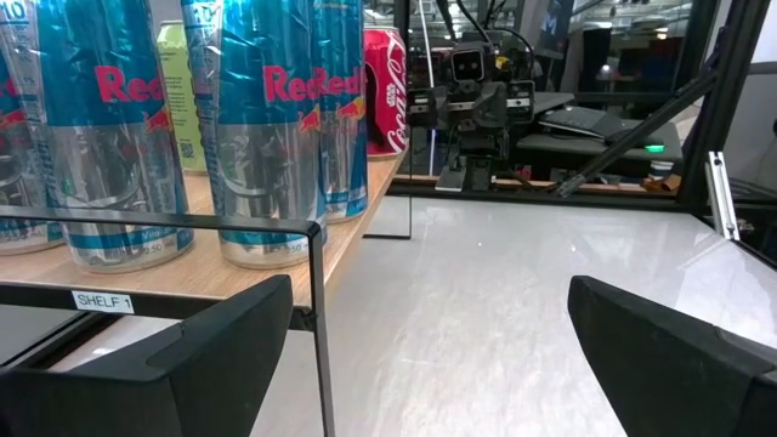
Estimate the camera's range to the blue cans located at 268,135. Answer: Around 6.2 inches
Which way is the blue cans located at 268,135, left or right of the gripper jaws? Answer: Left
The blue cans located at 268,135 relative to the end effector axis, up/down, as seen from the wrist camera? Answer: Up by 1.4 inches
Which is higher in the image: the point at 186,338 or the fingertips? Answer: The fingertips
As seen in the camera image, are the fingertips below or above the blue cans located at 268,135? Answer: Below
